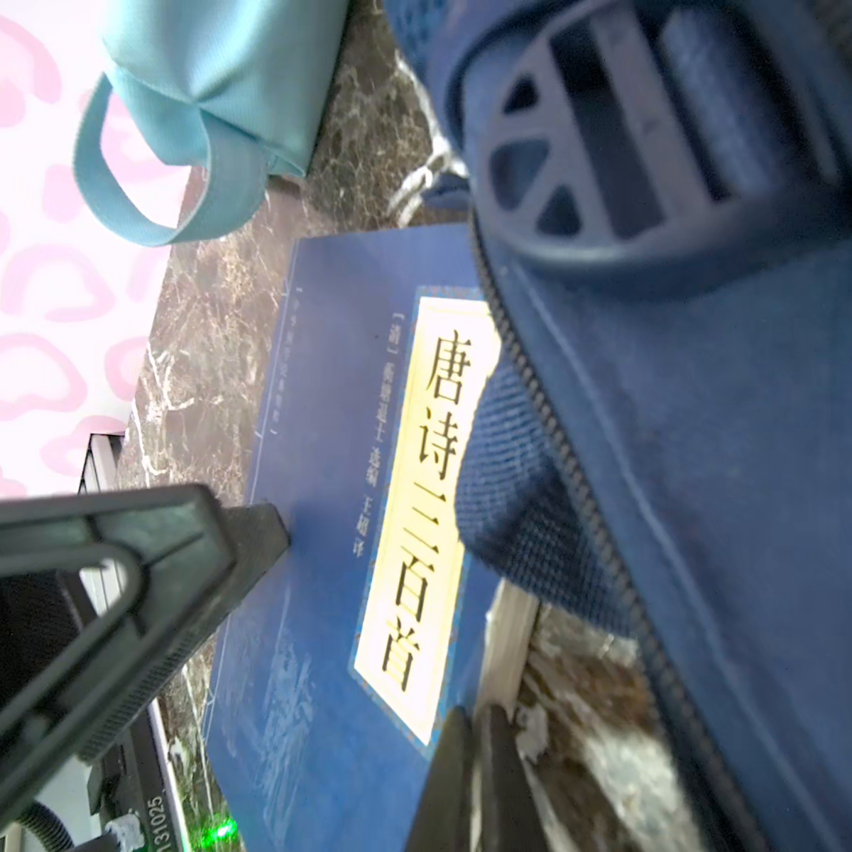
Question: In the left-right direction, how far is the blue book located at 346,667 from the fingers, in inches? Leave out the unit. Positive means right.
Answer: -1.2

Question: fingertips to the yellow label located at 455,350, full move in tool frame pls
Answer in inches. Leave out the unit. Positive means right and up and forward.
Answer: -0.1, 2.2, 1.4

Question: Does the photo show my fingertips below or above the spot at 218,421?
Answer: below

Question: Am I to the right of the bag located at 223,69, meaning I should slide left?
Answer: yes

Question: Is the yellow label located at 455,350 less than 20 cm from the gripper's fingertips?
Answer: yes

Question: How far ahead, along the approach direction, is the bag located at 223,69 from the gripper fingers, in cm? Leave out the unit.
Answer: 11.0

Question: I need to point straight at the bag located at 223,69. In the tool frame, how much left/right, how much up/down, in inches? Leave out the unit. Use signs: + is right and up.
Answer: -2.8, 4.4

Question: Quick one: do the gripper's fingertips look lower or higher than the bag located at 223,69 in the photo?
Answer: lower

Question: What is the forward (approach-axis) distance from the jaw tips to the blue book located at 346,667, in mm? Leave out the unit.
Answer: 21

